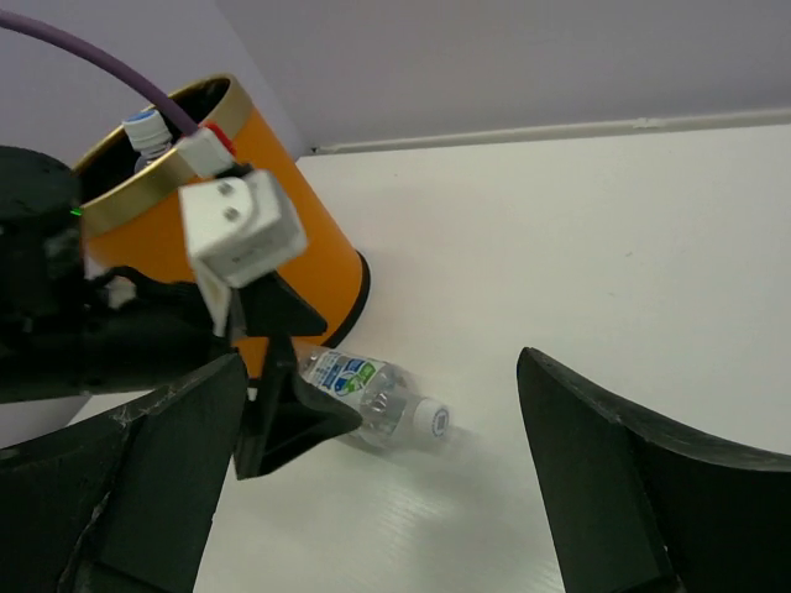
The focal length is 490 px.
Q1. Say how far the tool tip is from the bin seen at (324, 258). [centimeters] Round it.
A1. Around 38 cm to the bin seen at (324, 258).

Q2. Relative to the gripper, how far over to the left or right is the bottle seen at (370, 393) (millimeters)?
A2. It comes to 17 mm to the left.

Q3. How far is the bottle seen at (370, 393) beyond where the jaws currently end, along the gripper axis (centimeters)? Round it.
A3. Approx. 12 cm.

